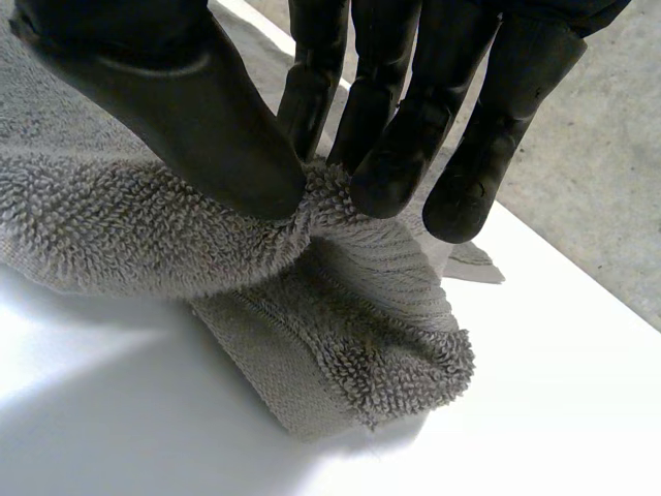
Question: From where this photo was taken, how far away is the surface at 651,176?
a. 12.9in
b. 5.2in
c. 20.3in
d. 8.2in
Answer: c

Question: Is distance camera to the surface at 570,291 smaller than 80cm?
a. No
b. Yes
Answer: b

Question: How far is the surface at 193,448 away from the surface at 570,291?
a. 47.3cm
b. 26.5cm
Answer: a

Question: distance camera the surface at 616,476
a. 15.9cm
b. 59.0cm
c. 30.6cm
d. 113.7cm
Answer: c

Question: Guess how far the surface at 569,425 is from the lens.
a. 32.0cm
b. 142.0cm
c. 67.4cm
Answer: a

